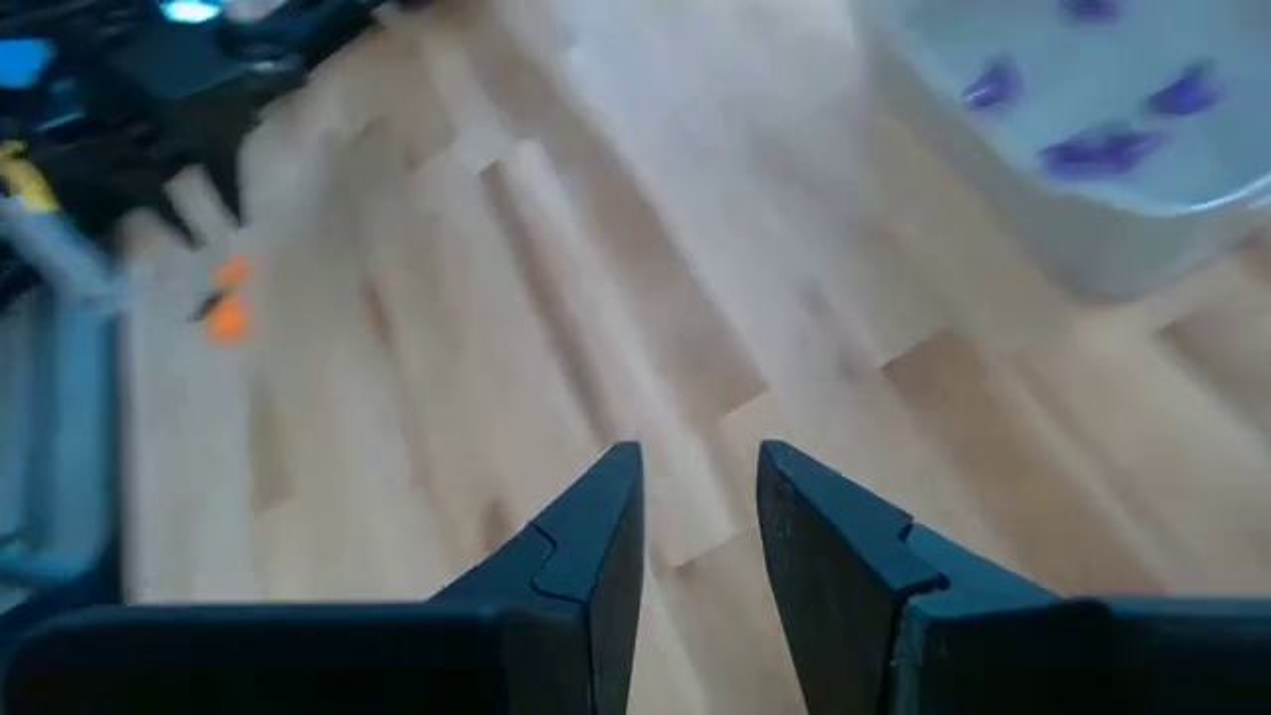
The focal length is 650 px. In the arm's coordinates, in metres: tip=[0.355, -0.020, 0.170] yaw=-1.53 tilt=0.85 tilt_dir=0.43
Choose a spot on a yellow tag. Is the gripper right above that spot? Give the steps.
Yellow tag: pixel (20, 171)
Going straight down, the gripper lands at: (849, 568)
Error right in the image ≈ -0.360 m
Error up in the image ≈ 0.186 m
Image right, in the arm's axes = (cos(yaw), sin(yaw)) = (cos(-1.53), sin(-1.53)) = (0.041, -0.999)
Image up, in the arm's axes = (-sin(yaw), cos(yaw)) = (0.999, 0.041)
Move = error right × image right + error up × image up = -0.360 × (0.041, -0.999) + 0.186 × (0.999, 0.041) = (0.171, 0.367) m
Target = tip + move = (0.355, -0.020) + (0.171, 0.367) = (0.526, 0.347) m
Length of the move = √(0.171² + 0.367²) = 0.405 m
Lined up (within 0.02 m)? 0.405 ≥ 0.02, so no
